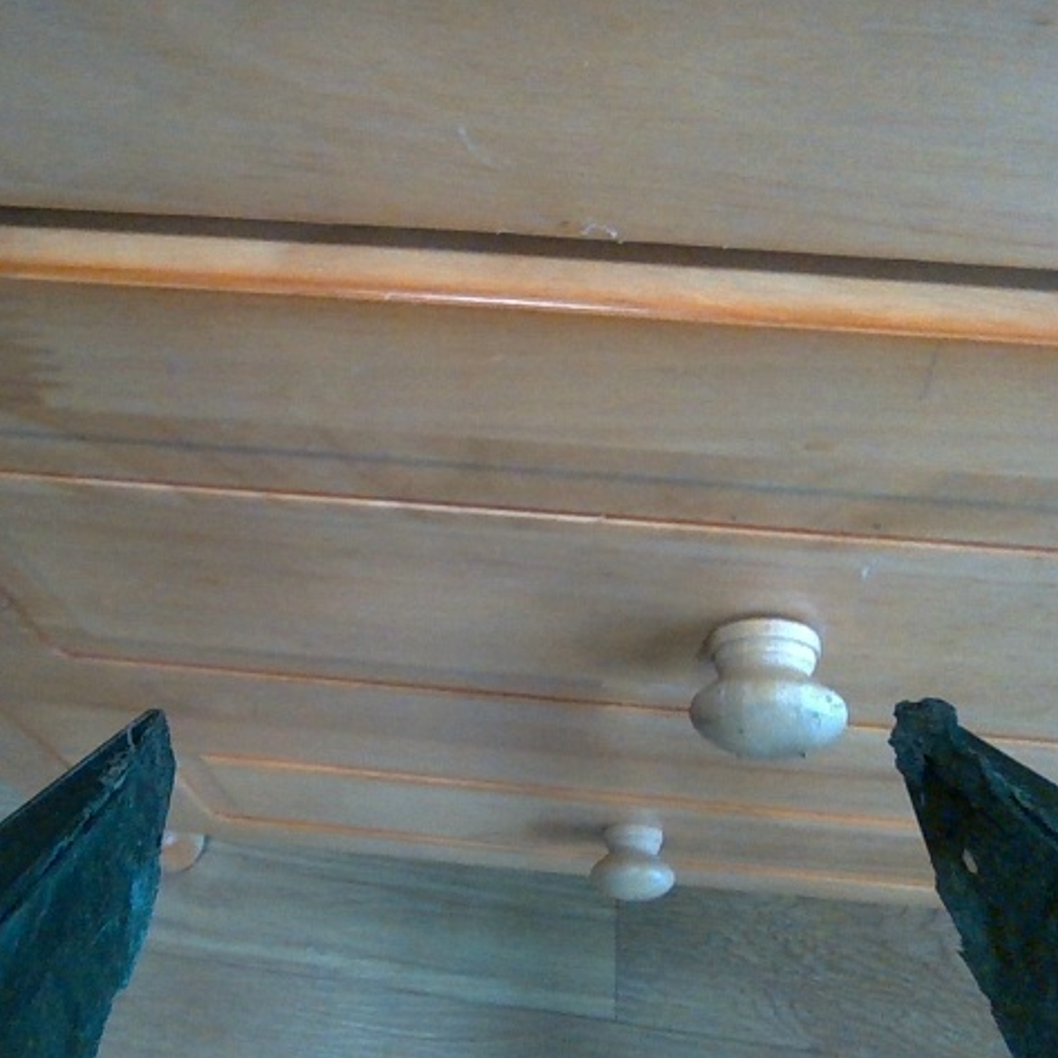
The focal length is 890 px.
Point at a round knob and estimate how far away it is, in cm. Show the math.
Location: (766, 707)
Edges: (769, 618), (769, 757)
Size in the image = 757 - 618 = 139 px
Real size ≈ 2.1 cm
Distance from the camera = focal length × real size / size in the image = 890 × 2.1 / 139 = 13.4 cm
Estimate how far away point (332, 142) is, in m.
0.090
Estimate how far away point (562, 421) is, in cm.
11.0
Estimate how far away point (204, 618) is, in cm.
16.7
